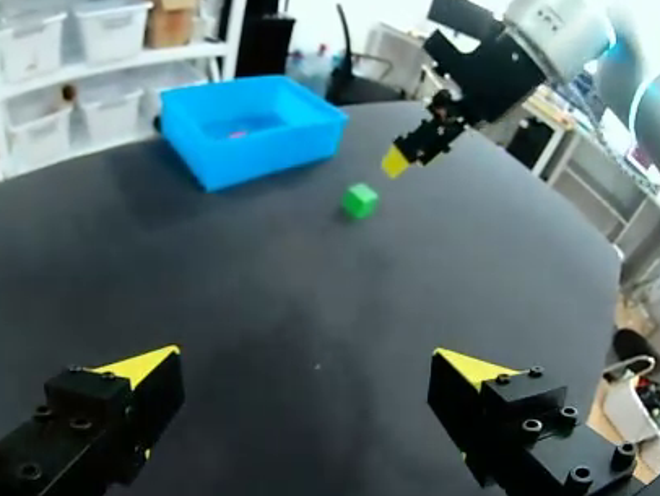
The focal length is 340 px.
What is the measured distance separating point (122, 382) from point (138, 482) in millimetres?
190

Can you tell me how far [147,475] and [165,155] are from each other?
1.294ft

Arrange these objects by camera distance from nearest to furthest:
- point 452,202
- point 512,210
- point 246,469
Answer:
point 246,469 < point 452,202 < point 512,210

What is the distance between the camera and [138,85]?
4.240 feet

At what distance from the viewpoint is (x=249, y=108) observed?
0.531 m

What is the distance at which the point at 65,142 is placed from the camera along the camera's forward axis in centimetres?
111.1

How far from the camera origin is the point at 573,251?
0.556 m

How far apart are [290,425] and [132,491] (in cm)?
13.4

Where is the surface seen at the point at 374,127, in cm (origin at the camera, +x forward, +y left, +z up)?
(65.7, -9.2, 24.0)

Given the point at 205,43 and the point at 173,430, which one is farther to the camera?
the point at 205,43

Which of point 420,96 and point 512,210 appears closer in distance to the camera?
point 512,210

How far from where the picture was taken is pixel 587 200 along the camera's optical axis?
89.42 inches

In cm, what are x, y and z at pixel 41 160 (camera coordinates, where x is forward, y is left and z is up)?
(107.7, 126.5, 36.9)

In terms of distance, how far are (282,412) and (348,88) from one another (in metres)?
1.620

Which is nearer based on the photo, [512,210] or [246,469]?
[246,469]

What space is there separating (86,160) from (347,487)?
486 millimetres

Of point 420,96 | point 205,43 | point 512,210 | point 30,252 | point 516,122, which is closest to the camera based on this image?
point 30,252

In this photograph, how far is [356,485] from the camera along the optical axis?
0.218m

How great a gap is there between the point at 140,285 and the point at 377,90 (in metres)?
1.629

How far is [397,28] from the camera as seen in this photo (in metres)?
2.366

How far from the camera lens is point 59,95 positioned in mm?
928

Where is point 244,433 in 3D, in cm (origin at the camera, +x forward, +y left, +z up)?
(22.7, 6.2, -14.1)

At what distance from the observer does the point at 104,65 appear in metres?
0.980
